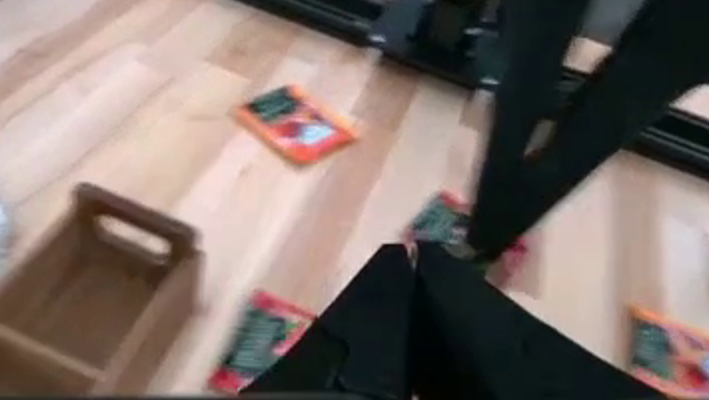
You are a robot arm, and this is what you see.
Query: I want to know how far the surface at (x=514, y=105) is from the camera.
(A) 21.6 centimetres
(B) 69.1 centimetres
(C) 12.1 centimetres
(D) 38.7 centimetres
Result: C
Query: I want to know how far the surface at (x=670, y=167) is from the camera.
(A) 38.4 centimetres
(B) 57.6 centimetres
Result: B
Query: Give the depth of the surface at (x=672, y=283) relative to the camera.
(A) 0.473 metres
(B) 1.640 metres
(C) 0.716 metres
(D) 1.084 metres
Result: A
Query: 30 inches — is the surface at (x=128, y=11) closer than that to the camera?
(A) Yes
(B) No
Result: A
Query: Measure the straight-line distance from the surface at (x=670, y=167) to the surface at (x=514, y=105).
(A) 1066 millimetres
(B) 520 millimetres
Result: B
